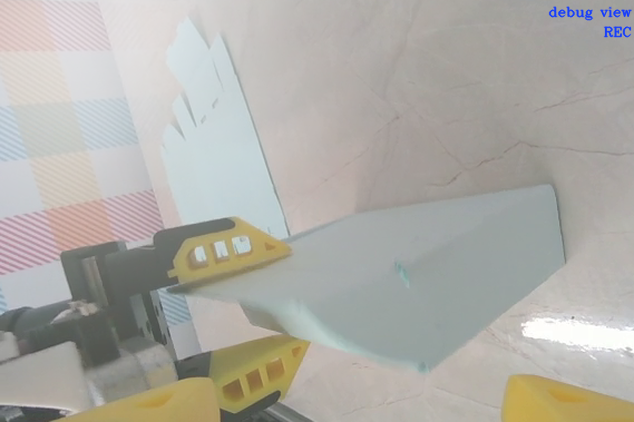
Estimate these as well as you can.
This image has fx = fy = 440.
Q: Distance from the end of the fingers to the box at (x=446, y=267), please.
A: approx. 0.072 meters
